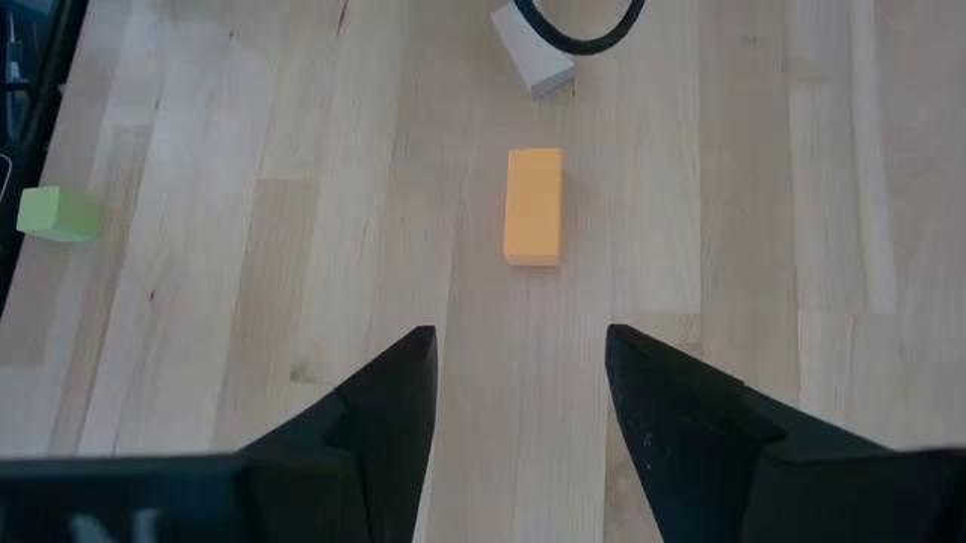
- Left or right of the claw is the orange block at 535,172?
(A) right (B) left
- A
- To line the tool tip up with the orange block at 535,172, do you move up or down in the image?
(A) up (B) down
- A
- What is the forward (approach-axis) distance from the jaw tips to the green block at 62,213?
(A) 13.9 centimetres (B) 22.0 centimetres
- B
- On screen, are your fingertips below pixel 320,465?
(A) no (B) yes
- A
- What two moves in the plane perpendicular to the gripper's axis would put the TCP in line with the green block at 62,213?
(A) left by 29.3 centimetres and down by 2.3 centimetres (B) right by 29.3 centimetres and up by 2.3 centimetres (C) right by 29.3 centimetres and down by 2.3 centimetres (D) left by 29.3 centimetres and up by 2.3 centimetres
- A
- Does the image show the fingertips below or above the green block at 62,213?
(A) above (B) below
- B
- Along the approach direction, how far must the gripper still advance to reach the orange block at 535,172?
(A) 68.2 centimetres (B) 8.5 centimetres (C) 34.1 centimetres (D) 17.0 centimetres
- D
